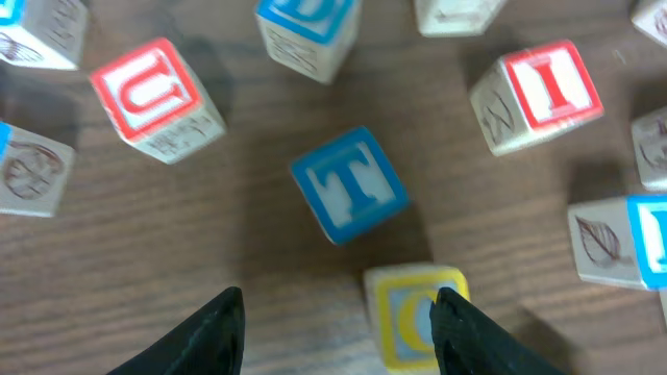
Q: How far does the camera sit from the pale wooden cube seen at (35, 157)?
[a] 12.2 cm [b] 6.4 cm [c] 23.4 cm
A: a
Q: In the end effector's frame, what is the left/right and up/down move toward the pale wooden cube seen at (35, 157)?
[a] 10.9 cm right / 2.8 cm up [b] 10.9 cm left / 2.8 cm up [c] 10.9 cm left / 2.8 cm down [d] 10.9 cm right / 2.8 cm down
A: b
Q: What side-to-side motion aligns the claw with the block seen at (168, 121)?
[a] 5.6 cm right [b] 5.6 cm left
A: b
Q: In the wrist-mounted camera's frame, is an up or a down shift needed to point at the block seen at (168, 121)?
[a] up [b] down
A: a
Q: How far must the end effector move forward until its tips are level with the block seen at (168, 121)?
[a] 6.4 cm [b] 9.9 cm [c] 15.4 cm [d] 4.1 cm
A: d
